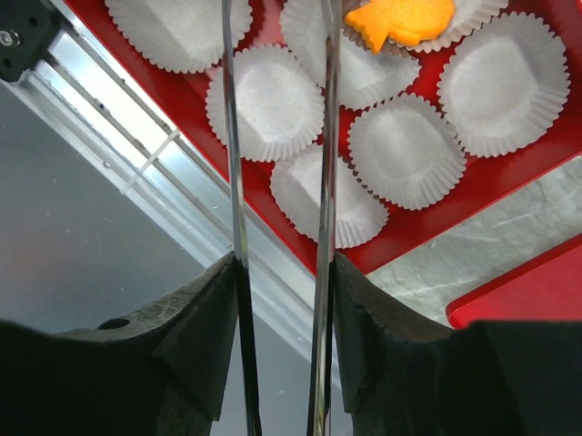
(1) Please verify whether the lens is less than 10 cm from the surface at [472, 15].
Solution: no
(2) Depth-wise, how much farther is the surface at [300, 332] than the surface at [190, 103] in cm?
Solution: The surface at [300, 332] is farther by 11.5 cm.
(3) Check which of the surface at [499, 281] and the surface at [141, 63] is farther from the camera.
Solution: My answer is the surface at [499, 281].
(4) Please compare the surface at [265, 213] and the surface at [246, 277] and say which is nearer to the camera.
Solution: The surface at [246, 277], it seems.
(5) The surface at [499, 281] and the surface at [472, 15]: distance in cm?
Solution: I'd say 21.0 cm.
